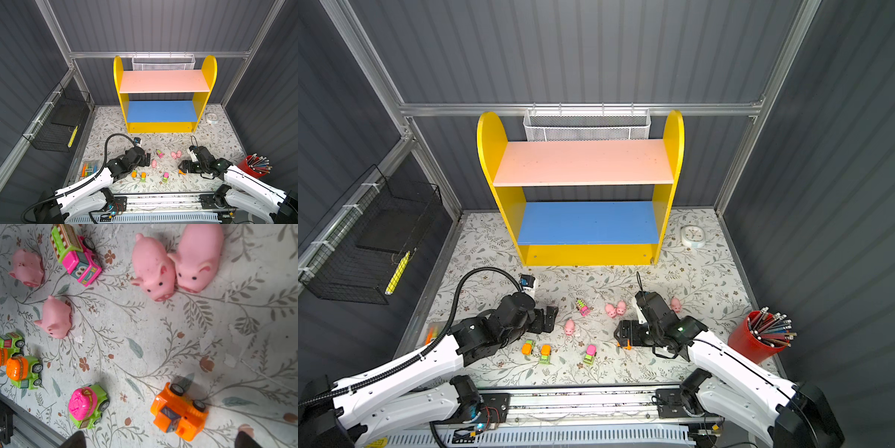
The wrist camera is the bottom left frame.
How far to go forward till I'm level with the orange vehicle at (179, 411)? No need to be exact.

The orange vehicle at (179, 411): 3 centimetres.

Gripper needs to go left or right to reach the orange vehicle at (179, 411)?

That's right.

